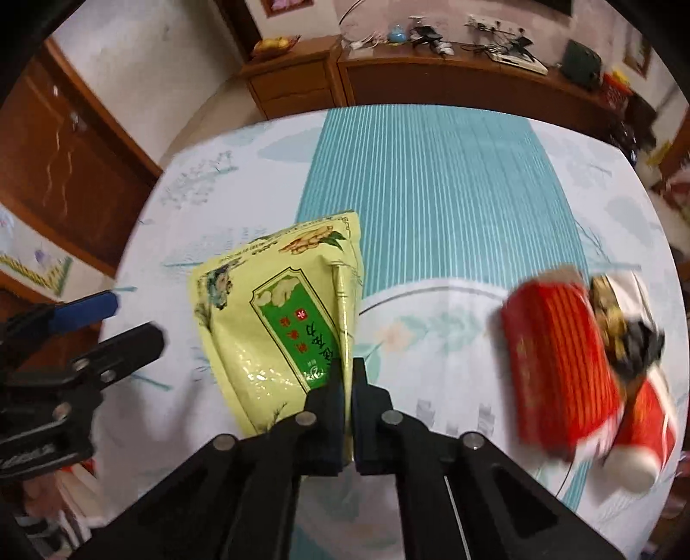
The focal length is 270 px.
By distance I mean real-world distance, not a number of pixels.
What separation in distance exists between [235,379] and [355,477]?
90mm

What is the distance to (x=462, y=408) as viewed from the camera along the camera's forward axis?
0.435ft

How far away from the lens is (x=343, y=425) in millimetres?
79

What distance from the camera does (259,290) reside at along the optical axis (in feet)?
0.426

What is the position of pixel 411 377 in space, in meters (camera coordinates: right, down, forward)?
(0.038, 0.047, 0.145)

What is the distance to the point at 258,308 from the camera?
0.130 metres

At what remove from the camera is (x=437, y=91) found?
101.4 centimetres

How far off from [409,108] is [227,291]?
0.260 meters

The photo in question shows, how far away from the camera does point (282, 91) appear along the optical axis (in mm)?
1023

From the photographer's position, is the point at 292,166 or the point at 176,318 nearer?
the point at 176,318

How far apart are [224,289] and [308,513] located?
149 millimetres

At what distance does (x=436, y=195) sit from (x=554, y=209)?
107mm

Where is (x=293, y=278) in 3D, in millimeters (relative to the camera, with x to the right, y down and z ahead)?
(-25, -9, 126)

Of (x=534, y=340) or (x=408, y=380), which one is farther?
(x=408, y=380)

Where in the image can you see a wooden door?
(69,172)

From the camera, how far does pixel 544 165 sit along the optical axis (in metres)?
0.174

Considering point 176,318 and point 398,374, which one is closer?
point 398,374

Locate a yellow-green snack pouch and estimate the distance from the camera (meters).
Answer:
(276, 328), 0.128 meters

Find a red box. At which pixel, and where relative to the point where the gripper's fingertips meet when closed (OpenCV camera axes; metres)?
(561,362), offset (0.098, -0.006, -0.041)

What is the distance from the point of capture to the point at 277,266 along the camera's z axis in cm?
13.0
